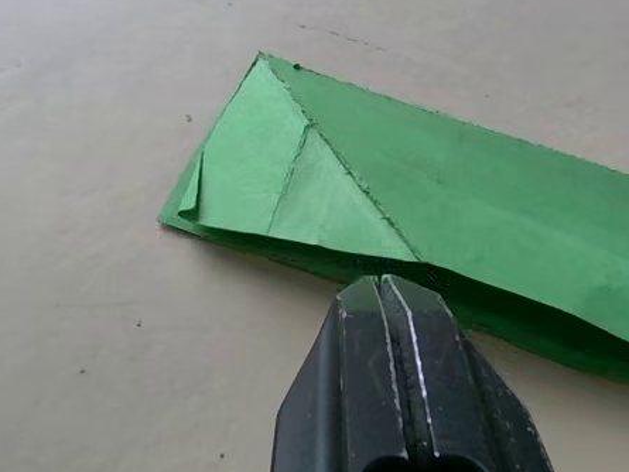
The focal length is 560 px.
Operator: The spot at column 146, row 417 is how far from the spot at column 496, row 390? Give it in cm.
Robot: Roughly 8.6 cm
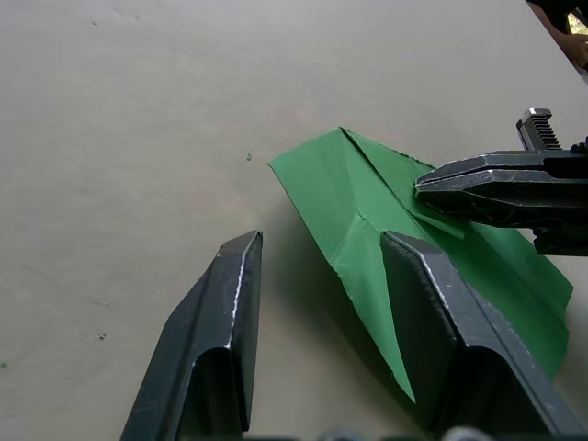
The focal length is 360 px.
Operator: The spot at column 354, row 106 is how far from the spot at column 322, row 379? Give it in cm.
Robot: Roughly 11.4 cm
